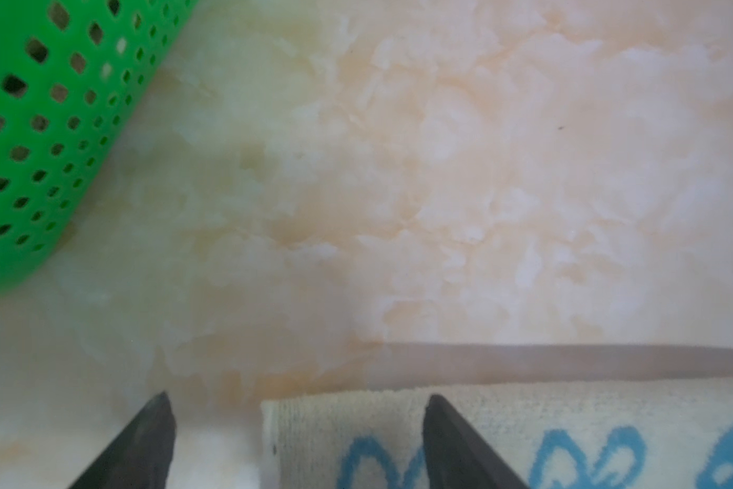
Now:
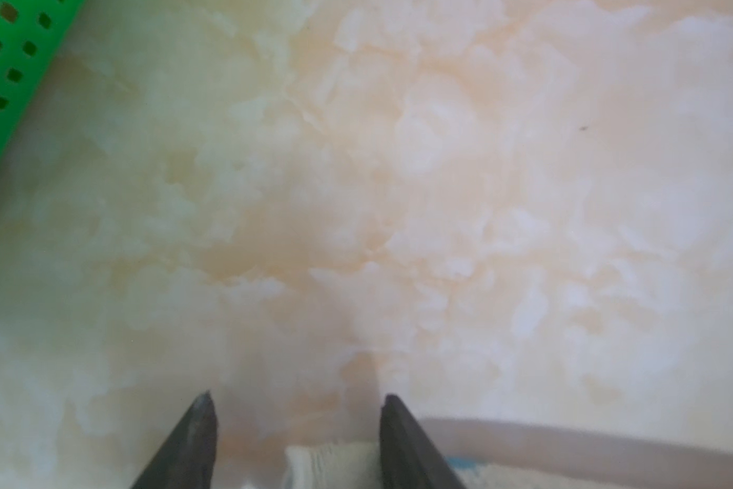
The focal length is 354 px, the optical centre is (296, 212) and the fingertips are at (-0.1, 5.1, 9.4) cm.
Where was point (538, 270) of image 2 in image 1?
[533, 235]
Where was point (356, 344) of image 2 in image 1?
[395, 295]
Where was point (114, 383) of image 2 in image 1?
[197, 331]
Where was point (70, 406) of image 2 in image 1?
[159, 352]
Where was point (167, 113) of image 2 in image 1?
[242, 113]
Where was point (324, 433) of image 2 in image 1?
[372, 370]
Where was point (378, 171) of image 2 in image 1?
[408, 159]
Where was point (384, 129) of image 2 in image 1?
[412, 127]
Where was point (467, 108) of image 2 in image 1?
[474, 112]
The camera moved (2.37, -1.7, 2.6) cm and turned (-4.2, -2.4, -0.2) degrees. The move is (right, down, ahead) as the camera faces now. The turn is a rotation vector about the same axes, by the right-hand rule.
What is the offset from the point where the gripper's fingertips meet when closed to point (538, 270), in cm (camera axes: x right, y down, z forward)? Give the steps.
Same point in image 1: (533, 235)
Lens distortion: small
Without the rotation = (533, 235) rotated by (4.2, 2.4, 0.2) degrees = (555, 210)
Shift in y = 210 - 270 = -60 px
Pixels from centre = 210 - 212 = -2 px
Depth = (focal length · move down - pixels from centre · move ahead) / shift = (354 · (-1.7) - (-2) · 2.6) / (-60) = (-601.8 - (-5.2)) / (-60) = -596.6 / (-60) = 9.9 cm
Right of the camera ≈ 6.9 cm
Down from the camera ≈ 1.5 cm
Offset = (right, down, depth) - fingertips = (6.9, 1.5, 9.9) - (-0.1, 5.1, 9.4) = (7.0, -3.6, 0.5) cm
Between the fingers? no
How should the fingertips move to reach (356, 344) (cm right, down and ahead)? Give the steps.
Same point in image 1: (395, 295)
Lens distortion: small
Without the rotation = (395, 295) rotated by (4.2, 2.4, 0.2) degrees = (409, 269)
Shift in y = 269 - 344 = -75 px
Pixels from centre = 269 - 212 = 57 px
Depth = (focal length · move down - pixels from centre · move ahead) / shift = (354 · (-1.7) - 57 · 2.6) / (-75) = (-601.8 - 148.2) / (-75) = -750 / (-75) = 10.0 cm
Right of the camera ≈ 1.7 cm
Down from the camera ≈ 3.5 cm
Offset = (right, down, depth) - fingertips = (1.7, 3.5, 10.0) - (-0.1, 5.1, 9.4) = (1.8, -1.6, 0.6) cm
Between the fingers? maybe
